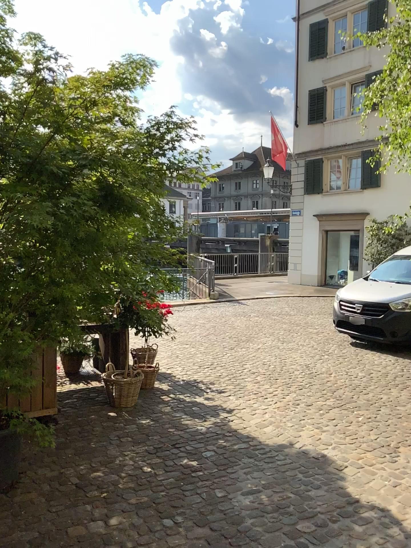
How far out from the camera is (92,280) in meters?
3.15

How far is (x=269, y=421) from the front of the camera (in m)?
4.14

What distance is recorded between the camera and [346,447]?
11.8 feet

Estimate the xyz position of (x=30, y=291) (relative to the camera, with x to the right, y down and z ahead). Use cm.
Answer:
(-112, 12, 290)

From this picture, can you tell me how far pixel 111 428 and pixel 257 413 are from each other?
4.52 ft

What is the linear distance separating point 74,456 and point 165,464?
69 centimetres

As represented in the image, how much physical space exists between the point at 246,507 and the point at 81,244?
1.93 meters

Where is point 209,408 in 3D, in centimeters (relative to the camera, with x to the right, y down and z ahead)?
(3, 135, 450)

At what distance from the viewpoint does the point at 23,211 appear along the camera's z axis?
239cm

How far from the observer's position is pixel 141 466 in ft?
10.7

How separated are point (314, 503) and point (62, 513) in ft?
4.95

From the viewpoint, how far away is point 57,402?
466 cm

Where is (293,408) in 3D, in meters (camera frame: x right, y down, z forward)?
(0.85, 1.34, 4.46)

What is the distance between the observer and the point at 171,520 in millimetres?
2592

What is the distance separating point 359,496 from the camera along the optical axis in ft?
9.43

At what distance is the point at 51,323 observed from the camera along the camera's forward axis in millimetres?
3107
